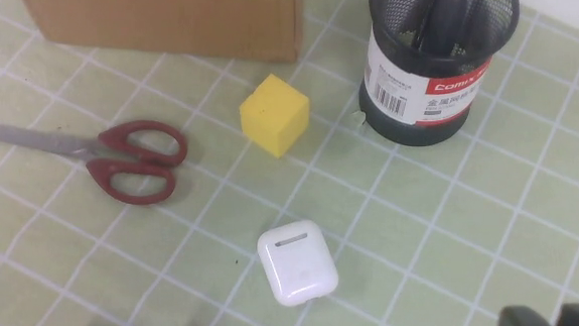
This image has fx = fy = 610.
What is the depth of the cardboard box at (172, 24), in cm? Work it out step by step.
Actual size: about 20.9 cm
Endpoints: (36, 24), (300, 24)
Size in the image = 300 - 36 = 264 px
Distance = focal length * actual size / size in the image = 610 * 20.9 / 264 = 48.3 cm
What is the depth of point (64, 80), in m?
0.488
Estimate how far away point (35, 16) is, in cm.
47.3
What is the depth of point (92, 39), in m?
0.490
